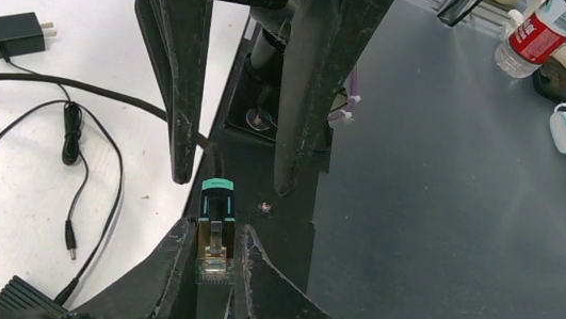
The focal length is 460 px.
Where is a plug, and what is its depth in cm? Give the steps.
Pixel: (17, 30)
Edge pixels: (17, 14), (27, 52)
Span in the image = √((27 − 17)² + (52 − 14)²) = 39 px
Real span ≈ 4.1 cm
Distance = focal length × real span ÷ span in the image = 460 × 4.1 ÷ 39 = 48.4 cm
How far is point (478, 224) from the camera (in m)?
0.539
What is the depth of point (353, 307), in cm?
44.4
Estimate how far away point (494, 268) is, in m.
0.514
